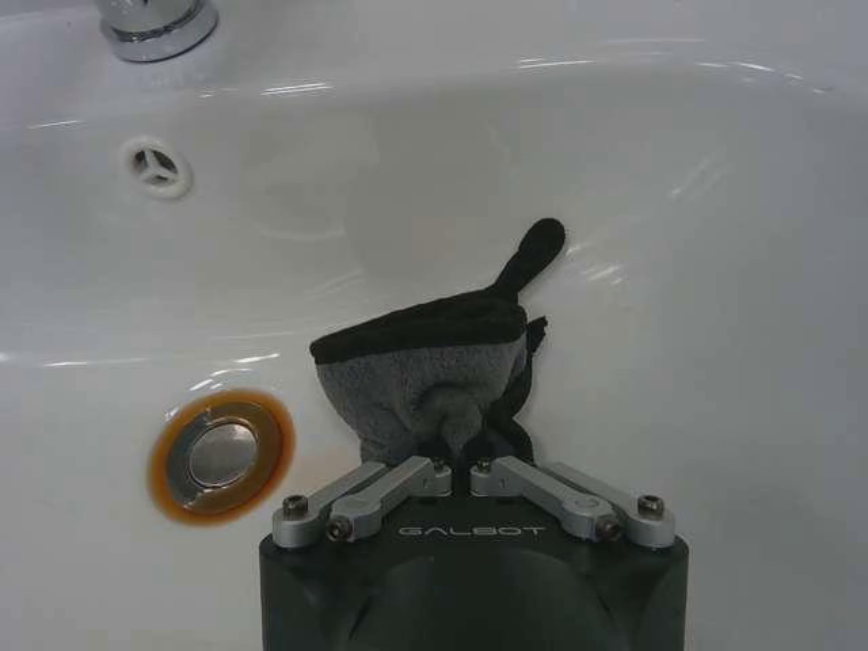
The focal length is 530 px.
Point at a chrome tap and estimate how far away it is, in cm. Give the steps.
Location: (155, 23)
Opposite edges: (103, 31), (213, 31)
Apparent size = 213 - 103 = 110 px
Physical size: about 4.7 cm
Distance = focal length * physical size / apparent size = 530 * 4.7 / 110 = 22.6 cm
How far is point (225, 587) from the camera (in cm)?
22.4
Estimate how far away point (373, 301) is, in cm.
26.3
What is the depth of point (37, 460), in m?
0.260
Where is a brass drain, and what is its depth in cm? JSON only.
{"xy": [221, 455], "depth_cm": 25.2}
